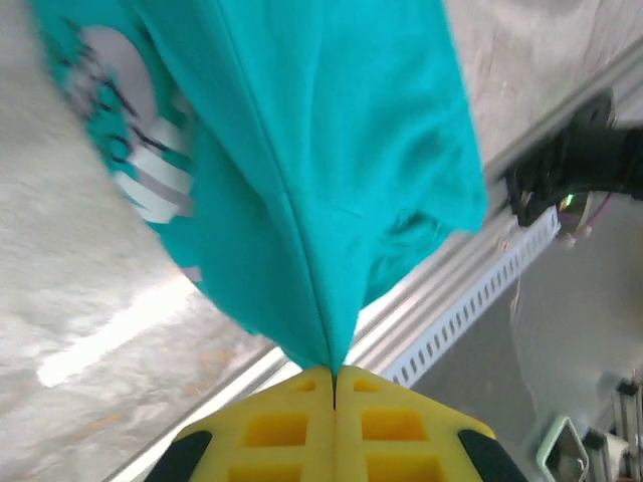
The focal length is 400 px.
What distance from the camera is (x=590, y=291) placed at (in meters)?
0.529

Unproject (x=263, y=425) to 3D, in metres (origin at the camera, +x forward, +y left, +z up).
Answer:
(0.071, 0.011, -0.033)

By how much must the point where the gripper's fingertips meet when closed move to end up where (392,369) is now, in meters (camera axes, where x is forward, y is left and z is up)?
(0.243, -0.055, -0.074)

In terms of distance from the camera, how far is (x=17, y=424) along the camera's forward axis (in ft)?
0.631

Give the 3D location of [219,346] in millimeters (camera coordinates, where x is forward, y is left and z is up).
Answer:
(245, 66, -65)

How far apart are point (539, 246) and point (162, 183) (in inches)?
15.69

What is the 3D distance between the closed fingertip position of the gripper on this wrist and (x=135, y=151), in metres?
0.145

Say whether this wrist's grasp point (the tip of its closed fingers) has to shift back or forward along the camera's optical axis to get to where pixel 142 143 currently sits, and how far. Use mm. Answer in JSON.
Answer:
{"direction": "forward", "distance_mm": 84}

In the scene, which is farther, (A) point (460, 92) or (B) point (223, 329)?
(A) point (460, 92)

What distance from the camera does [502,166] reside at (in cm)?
37.0

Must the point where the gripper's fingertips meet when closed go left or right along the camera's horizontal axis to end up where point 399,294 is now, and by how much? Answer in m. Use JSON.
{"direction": "right", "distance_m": 0.059}

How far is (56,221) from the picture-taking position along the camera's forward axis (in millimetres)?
186

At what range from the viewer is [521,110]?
37.1cm

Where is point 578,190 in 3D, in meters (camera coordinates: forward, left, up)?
(0.399, -0.258, 0.053)

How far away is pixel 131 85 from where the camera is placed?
0.170 m

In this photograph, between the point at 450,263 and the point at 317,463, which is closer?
the point at 317,463

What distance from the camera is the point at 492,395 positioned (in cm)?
43.8

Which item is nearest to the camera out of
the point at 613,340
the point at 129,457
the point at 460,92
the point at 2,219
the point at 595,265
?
the point at 2,219

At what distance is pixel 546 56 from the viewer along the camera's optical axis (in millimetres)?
376

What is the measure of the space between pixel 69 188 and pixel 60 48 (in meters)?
0.061

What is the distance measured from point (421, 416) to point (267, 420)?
2.7 cm

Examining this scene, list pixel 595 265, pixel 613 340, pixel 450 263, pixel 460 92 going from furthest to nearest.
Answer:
pixel 613 340
pixel 595 265
pixel 450 263
pixel 460 92

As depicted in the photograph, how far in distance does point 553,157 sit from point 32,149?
425 millimetres

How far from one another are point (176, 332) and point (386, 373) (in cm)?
18.2

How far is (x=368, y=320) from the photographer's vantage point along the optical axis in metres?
0.311

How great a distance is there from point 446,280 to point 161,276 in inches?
9.58

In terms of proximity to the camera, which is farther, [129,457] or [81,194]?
[129,457]
